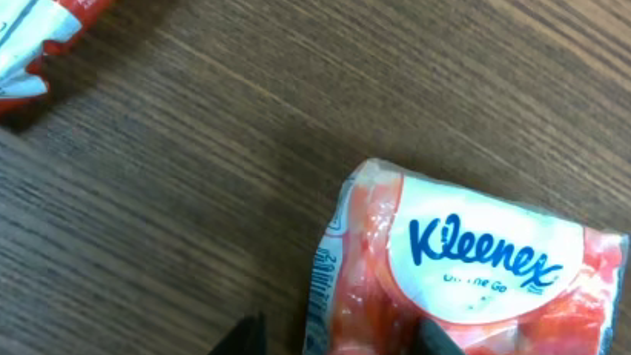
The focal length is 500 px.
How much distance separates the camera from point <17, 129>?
~10.5 cm
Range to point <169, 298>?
~10.8 cm
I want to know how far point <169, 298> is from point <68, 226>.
~2.6 cm
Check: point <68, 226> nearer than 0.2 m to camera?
yep
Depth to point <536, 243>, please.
~9.5 cm
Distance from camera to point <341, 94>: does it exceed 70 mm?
yep
